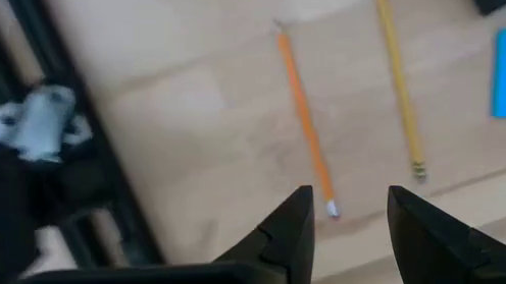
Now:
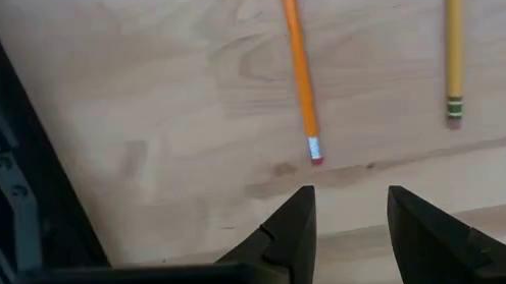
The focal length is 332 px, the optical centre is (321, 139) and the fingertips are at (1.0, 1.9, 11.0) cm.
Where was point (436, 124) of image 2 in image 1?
[409, 182]
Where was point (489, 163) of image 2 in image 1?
[449, 202]
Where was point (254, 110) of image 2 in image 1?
[289, 188]
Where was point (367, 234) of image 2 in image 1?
[372, 266]
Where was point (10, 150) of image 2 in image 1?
[132, 236]
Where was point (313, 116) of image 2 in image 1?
[329, 187]
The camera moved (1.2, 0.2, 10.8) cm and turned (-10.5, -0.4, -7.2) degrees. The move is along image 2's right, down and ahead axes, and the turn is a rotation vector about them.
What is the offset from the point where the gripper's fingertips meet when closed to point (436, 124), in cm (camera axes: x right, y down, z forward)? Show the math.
In image 1: (409, 182)
Lens distortion: small
With the camera's turn undone = (409, 182) rotated by (10.5, 0.4, 7.2) degrees = (408, 132)
Parallax in x = 408 - 436 = -28 px
Pixels from centre = 408 - 321 = 87 px
Depth = (focal length × move right - pixels from centre × move ahead) / parallax = (332 × 1.2 - 87 × 10.8) / (-28) = (398.4 - 939.6) / (-28) = -541.2 / (-28) = 19.3 cm
Right of the camera = (x - centre x) × depth / focal length = (436 - 321) × 19.3 / 332 = 6.7 cm
Down from the camera = (y - centre y) × depth / focal length = (124 - 139) × 19.3 / 332 = -0.9 cm
Offset = (right, down, depth) - fingertips = (6.7, -0.9, 19.3) - (1.0, 1.9, 11.0) = (5.7, -2.8, 8.3) cm
Between the fingers? no
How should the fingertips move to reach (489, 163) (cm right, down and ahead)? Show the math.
In image 1: (449, 202)
Lens distortion: small
With the camera's turn undone = (449, 202) rotated by (10.5, 0.4, 7.2) degrees = (444, 156)
Parallax in x = 444 - 489 = -45 px
Pixels from centre = 444 - 321 = 123 px
Depth = (focal length × move right - pixels from centre × move ahead) / parallax = (332 × 1.2 - 123 × 10.8) / (-45) = (398.4 - 1328.4) / (-45) = -930 / (-45) = 20.7 cm
Right of the camera = (x - centre x) × depth / focal length = (489 - 321) × 20.7 / 332 = 10.5 cm
Down from the camera = (y - centre y) × depth / focal length = (163 - 139) × 20.7 / 332 = 1.5 cm
Offset = (right, down, depth) - fingertips = (10.5, 1.5, 20.7) - (1.0, 1.9, 11.0) = (9.5, -0.4, 9.7) cm
Between the fingers? no
